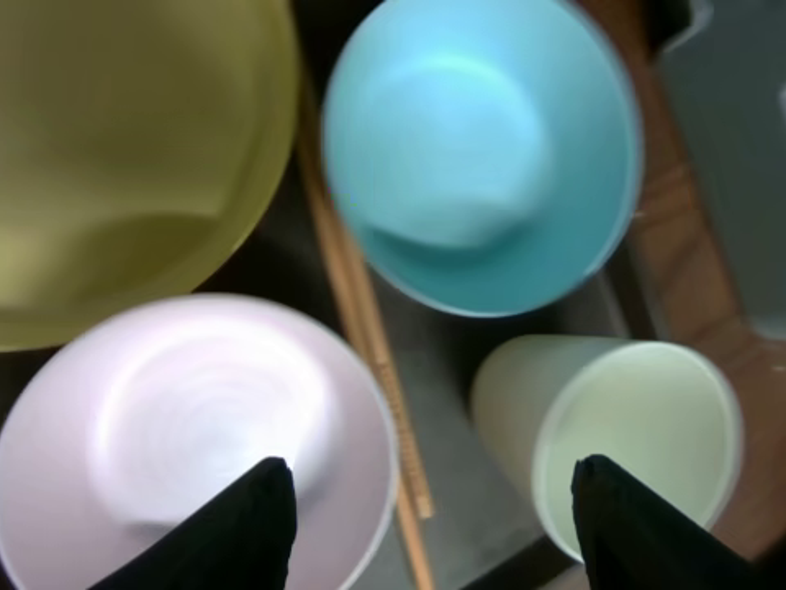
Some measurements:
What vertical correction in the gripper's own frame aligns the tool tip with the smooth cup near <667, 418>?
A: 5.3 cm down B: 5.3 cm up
A: 5.3 cm down
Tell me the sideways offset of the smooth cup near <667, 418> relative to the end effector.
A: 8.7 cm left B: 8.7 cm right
B: 8.7 cm right
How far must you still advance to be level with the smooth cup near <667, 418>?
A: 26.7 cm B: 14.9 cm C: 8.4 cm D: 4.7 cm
C: 8.4 cm
